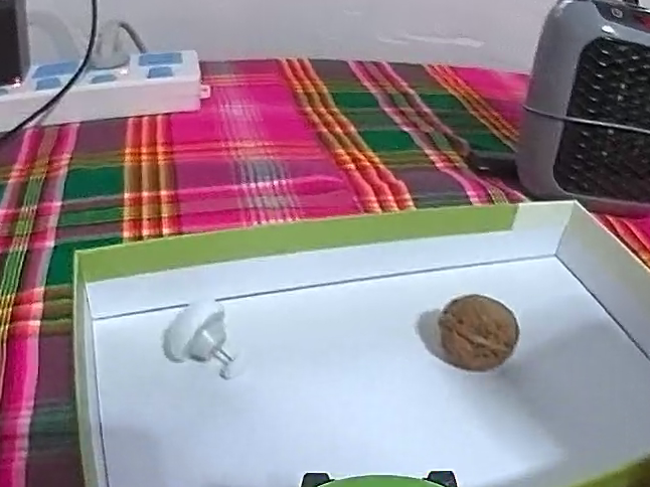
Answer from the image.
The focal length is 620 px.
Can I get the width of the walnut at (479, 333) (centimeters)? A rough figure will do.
3cm
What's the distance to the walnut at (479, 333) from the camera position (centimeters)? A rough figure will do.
23cm
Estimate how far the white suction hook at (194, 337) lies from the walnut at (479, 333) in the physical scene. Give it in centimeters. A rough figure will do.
11cm
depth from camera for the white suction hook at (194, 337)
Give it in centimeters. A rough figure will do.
22cm
